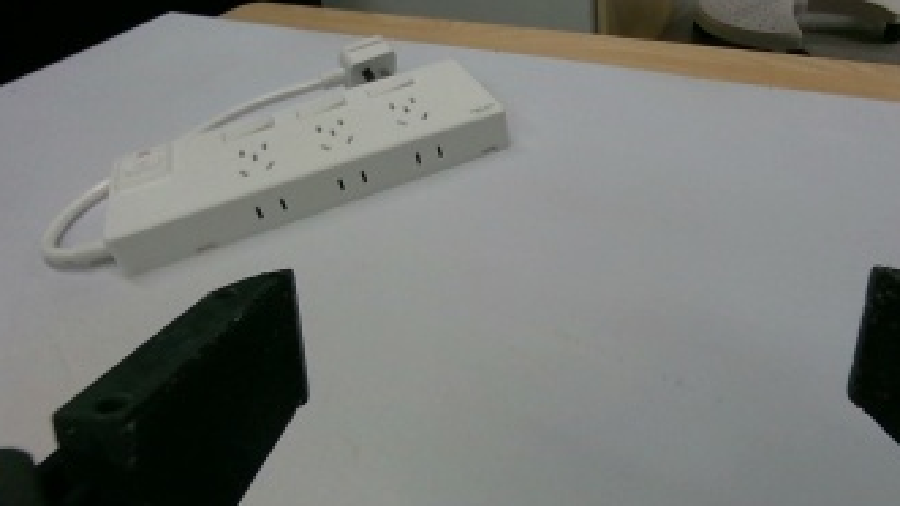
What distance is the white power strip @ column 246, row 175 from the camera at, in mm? 307 mm
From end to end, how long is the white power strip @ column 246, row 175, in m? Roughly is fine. 0.21 m
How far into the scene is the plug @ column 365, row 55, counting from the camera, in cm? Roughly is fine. 39 cm
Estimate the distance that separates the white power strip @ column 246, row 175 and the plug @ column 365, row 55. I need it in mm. 131 mm
